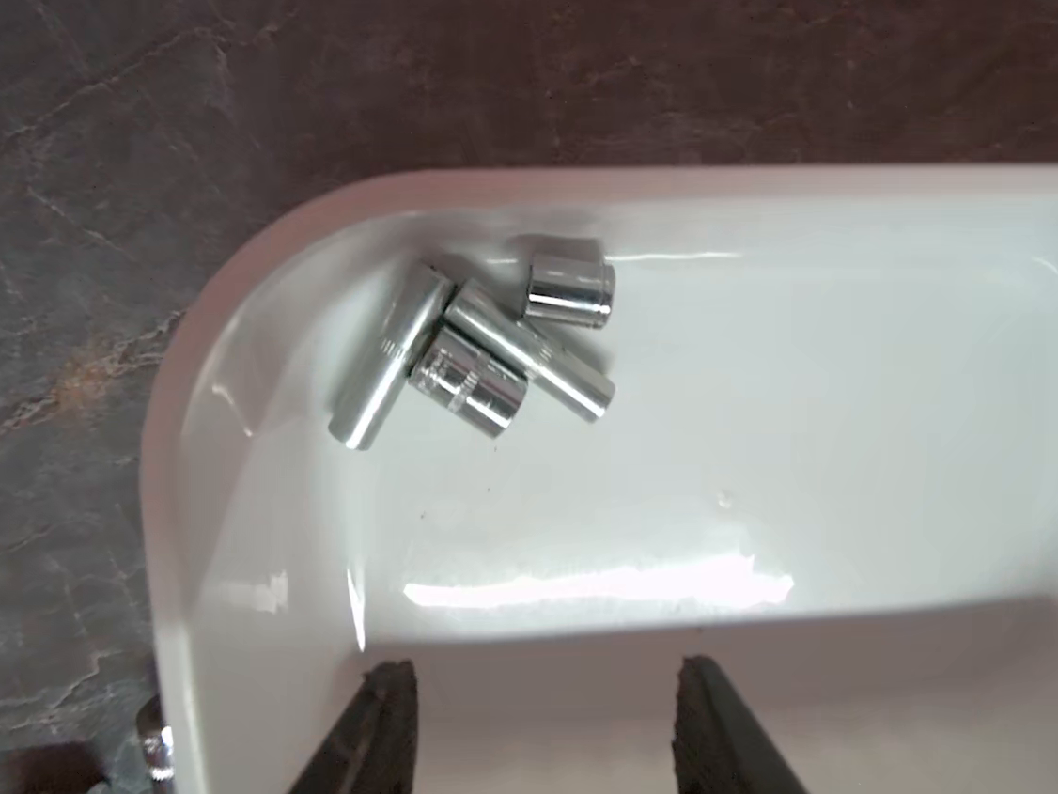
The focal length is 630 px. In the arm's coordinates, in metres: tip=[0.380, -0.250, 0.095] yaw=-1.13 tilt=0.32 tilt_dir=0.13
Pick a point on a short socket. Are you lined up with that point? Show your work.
Short socket: at (478, 389)
Where the gripper would land: (515, 480)
Gap right in the image ≈ -0.009 m
Gap up in the image ≈ 0.028 m
Image right, in the arm's axes = (cos(yaw), sin(yaw)) = (cos(-1.13), sin(-1.13)) = (0.427, -0.904)
Image up, in the arm's axes = (-sin(yaw), cos(yaw)) = (0.904, 0.427)
Move = gap right * image right + gap up * image up = -0.009 * (0.427, -0.904) + 0.028 * (0.904, 0.427) = (0.021, 0.020) m
Target = tip + move = (0.380, -0.250) + (0.021, 0.020) = (0.401, -0.230) m
Distance to move = sqrt(0.021^2 + 0.020^2) = 0.029 m
Lined up (within 0.02 m)? 0.029 >= 0.02, so no
